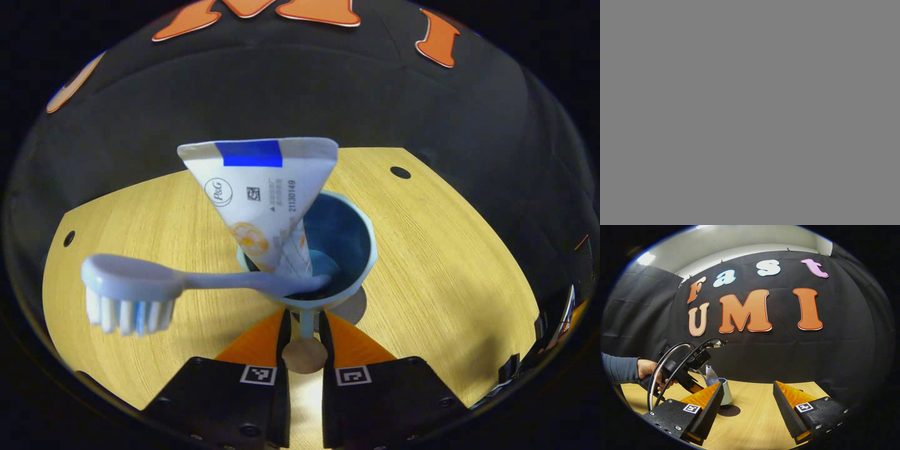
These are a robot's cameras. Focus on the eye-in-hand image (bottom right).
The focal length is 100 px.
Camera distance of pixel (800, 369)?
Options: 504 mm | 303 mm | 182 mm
504 mm
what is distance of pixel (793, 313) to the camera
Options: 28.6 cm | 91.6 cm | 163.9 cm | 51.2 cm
51.2 cm
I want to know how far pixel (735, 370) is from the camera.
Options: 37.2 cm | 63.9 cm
63.9 cm
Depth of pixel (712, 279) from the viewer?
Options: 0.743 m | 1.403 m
0.743 m
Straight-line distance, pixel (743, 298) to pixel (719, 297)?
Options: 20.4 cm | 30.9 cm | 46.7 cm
20.4 cm
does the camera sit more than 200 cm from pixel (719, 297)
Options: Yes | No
No
